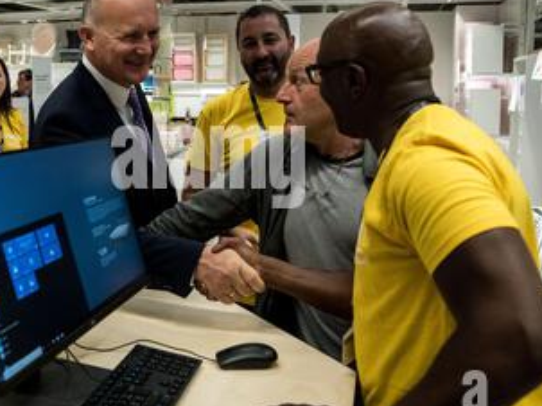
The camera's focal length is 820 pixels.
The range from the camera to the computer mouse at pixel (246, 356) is 58.1 inches.
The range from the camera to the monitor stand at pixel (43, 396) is 52.9 inches.
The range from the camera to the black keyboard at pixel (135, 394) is 52.9 inches.
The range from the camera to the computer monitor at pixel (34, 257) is 50.7 inches.
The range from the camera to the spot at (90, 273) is 56.7 inches.
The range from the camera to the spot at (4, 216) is 48.6 inches.
